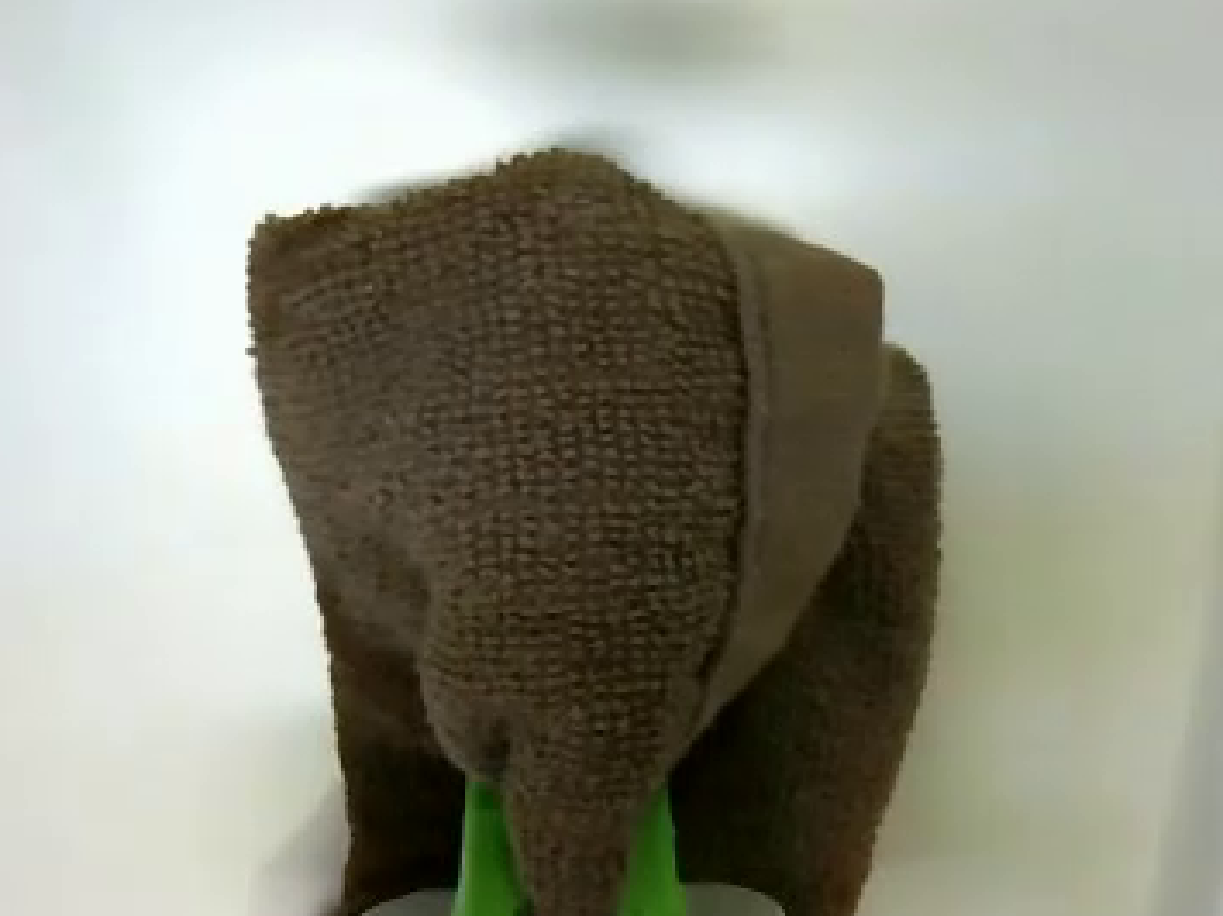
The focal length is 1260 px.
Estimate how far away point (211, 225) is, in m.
0.16
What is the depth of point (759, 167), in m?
0.15
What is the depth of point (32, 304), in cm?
16.4
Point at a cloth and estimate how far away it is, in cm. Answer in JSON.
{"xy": [590, 532], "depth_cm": 11.7}
